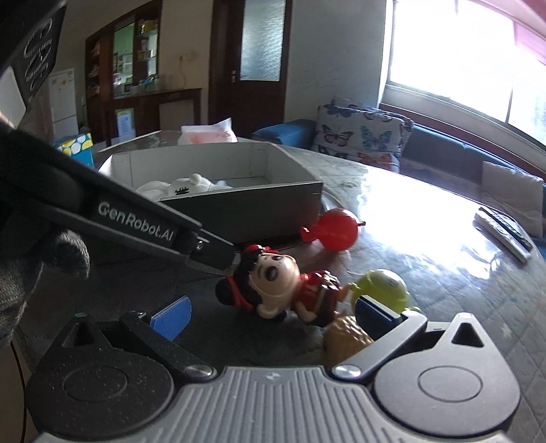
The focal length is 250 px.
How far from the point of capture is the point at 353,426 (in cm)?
3.8

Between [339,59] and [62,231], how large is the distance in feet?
6.930

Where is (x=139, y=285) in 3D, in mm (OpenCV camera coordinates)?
(-129, 49, 221)

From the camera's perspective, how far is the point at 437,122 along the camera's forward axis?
1.676m

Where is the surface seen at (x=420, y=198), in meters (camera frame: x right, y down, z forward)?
(0.300, -0.077, 0.448)

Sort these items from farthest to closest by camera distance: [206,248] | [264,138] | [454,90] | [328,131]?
[454,90] > [328,131] > [264,138] > [206,248]

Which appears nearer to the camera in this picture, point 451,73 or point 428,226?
point 428,226

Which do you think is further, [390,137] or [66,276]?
[390,137]

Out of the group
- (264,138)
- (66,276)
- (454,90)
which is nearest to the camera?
(66,276)

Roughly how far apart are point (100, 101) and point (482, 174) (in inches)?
198.09

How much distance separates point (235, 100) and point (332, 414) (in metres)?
2.728

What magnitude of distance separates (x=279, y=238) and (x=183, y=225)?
0.219 m

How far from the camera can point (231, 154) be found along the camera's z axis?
1.344ft

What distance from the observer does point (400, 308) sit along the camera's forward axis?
172 mm

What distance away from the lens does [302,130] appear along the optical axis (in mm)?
1511

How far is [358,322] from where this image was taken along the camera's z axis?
0.123m

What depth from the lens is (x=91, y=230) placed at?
0.200 ft

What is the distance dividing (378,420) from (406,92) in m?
2.620

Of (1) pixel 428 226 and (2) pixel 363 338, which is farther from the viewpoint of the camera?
(1) pixel 428 226

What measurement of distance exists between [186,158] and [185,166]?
0.012 metres

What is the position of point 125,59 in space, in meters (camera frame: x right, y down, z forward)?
(-2.543, -3.056, 3.039)

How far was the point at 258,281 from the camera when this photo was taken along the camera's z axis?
17.8 centimetres

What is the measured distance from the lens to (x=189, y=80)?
7.310 feet
